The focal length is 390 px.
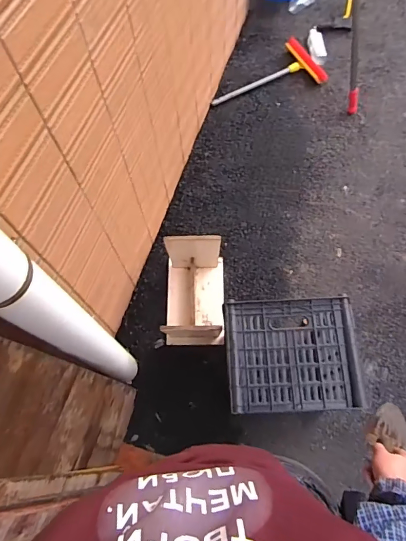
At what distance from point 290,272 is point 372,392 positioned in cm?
51.2

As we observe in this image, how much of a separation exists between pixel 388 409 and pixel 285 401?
0.749ft

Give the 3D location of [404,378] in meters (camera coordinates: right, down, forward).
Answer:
(0.704, 0.378, 1.351)

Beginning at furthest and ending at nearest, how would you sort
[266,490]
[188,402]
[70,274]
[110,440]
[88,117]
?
[188,402], [110,440], [70,274], [88,117], [266,490]

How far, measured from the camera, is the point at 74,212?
937mm

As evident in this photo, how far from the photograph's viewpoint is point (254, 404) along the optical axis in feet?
3.09

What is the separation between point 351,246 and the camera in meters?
1.53

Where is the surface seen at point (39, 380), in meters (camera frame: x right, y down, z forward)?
(-0.340, 0.229, 0.806)

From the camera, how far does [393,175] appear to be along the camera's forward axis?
1.65 meters

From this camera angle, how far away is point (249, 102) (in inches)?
71.47

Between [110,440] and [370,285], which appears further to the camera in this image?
[370,285]

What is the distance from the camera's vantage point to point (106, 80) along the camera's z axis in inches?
35.73

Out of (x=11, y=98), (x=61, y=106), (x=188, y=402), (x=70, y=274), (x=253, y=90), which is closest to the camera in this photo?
(x=11, y=98)

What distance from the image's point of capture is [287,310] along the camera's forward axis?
1011 millimetres

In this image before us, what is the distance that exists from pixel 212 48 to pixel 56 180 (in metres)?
1.12

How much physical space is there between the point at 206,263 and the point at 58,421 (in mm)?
769

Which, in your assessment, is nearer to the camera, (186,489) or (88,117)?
(186,489)

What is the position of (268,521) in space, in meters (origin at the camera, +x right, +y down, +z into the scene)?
(0.045, 0.175, 0.270)

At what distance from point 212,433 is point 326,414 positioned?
399 mm

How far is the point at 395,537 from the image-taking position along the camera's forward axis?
380mm

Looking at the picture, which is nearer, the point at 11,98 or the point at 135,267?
the point at 11,98

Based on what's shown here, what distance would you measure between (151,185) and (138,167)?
0.15 meters

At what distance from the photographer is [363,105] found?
178.5 cm
